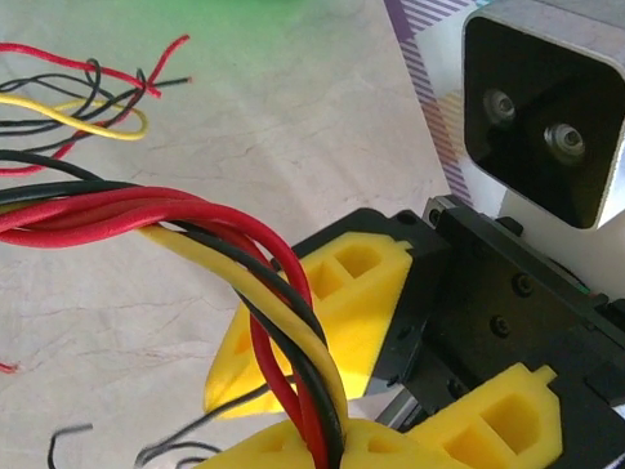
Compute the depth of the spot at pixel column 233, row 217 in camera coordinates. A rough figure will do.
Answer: 0.08 meters
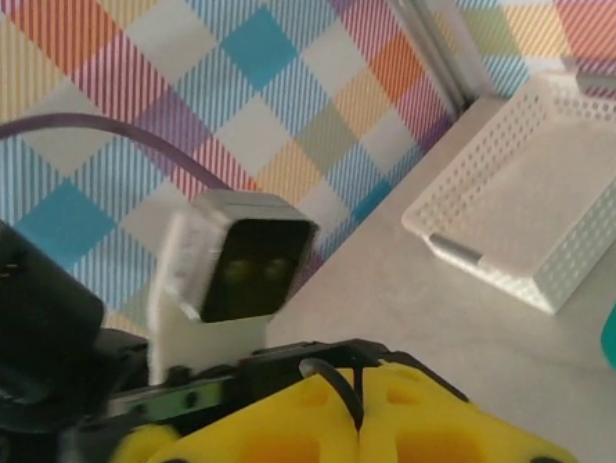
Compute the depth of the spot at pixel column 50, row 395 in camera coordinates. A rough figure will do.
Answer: 0.23 meters
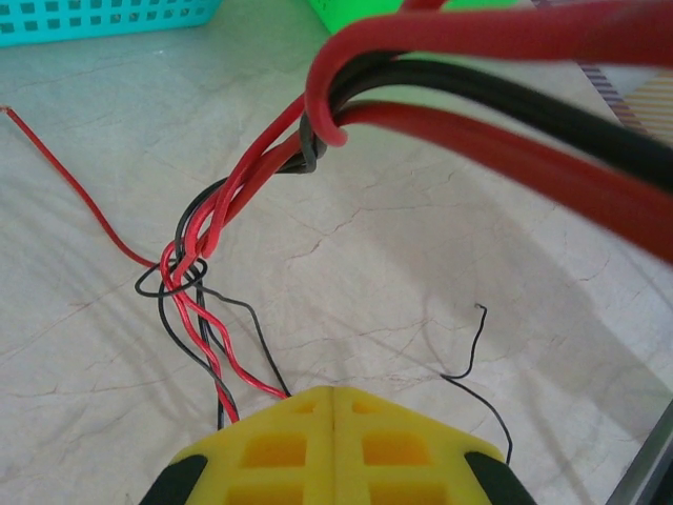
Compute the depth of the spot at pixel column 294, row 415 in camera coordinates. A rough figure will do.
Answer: 0.08 meters
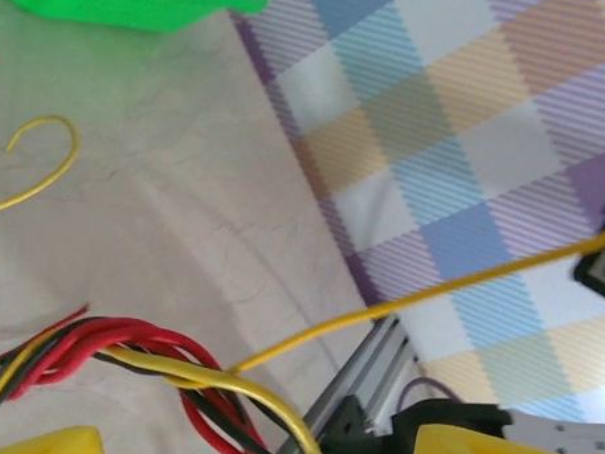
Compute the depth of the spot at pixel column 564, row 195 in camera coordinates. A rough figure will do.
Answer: 0.62 meters
